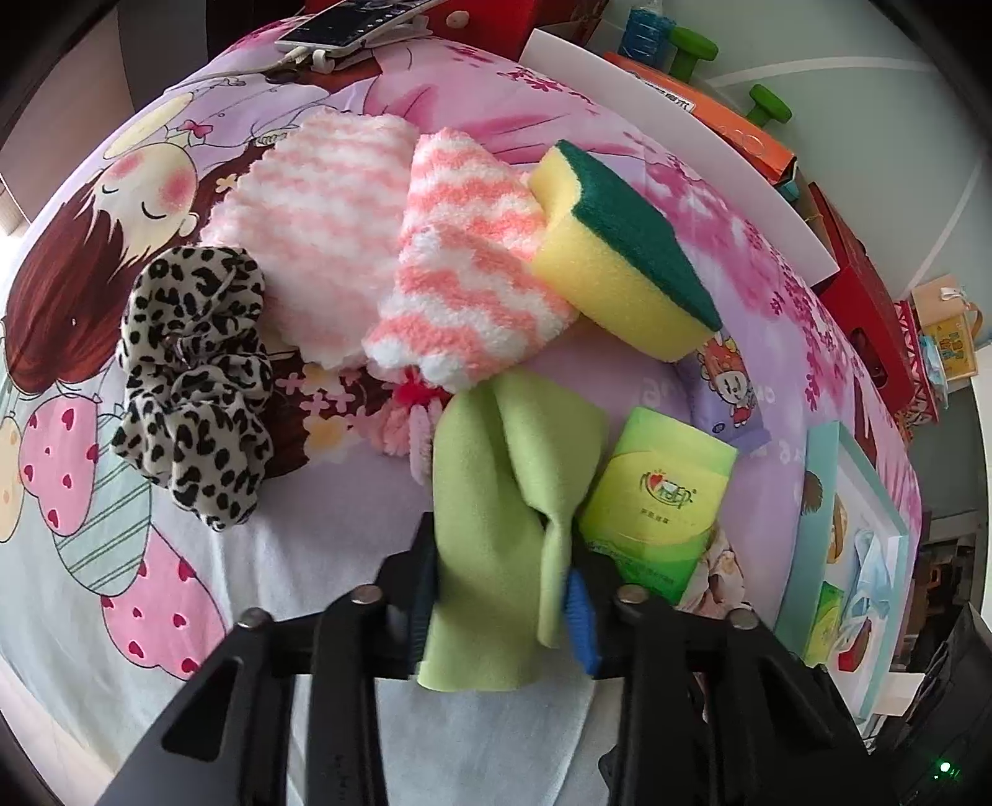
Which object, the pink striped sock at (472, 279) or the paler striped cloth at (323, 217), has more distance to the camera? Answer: The paler striped cloth is more distant.
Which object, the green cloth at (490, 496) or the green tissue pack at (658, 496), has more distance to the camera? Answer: The green tissue pack is more distant.
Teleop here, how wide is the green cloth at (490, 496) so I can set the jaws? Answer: 3.8 centimetres
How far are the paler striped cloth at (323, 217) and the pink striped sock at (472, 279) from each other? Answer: It's about 8.3 centimetres.
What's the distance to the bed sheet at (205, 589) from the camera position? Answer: The bed sheet at (205, 589) sits about 9.4 centimetres away.
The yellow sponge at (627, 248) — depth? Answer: Looks like 9.9 centimetres.
